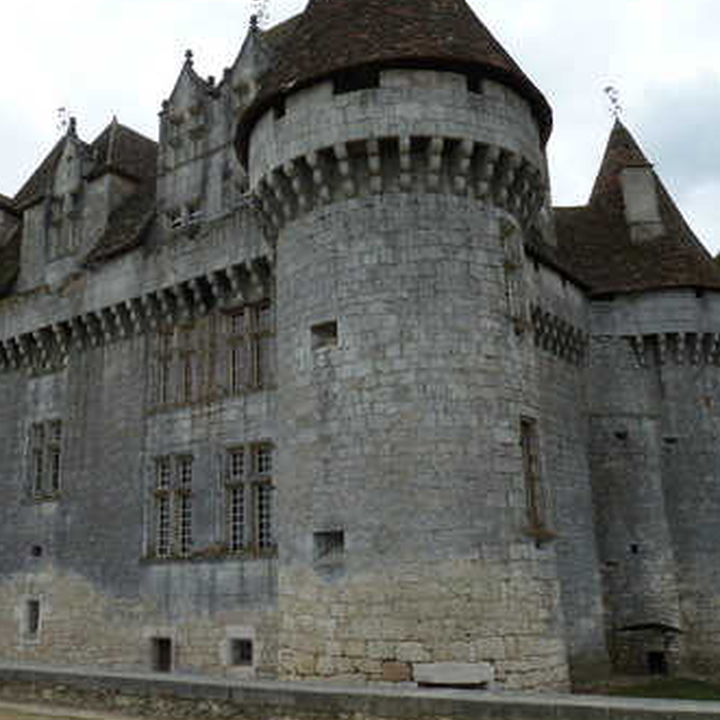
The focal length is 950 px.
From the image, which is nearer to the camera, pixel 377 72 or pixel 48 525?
pixel 377 72

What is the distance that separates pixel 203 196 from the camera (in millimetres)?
19492

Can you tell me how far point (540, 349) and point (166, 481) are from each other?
26.6 ft

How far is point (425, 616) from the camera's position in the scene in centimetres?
1245

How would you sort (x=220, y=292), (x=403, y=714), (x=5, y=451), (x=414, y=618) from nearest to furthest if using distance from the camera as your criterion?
(x=403, y=714), (x=414, y=618), (x=220, y=292), (x=5, y=451)

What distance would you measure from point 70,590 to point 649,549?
1222 cm

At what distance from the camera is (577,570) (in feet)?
64.1

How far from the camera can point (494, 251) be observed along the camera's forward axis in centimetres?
1428

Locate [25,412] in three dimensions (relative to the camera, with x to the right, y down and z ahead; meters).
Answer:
(-7.96, 1.27, 21.99)

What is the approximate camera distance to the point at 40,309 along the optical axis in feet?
71.2

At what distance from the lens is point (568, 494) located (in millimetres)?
19884

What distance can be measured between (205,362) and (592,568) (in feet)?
29.2

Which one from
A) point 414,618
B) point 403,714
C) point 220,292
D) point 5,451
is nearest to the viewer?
point 403,714

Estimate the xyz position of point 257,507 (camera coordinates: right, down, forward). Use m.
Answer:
(-1.85, 2.66, 17.19)

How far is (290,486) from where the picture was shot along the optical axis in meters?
13.9

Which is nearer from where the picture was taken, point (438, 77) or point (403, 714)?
point (403, 714)

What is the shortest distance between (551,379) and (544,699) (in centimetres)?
1164

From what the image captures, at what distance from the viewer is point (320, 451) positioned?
44.2 ft

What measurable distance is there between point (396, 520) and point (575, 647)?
25.0 ft

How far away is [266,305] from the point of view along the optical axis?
17.7 meters

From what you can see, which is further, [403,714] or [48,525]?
[48,525]

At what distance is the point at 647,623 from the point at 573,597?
2.25m

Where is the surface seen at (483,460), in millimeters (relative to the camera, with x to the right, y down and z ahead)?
(1642, 1330, 13149)
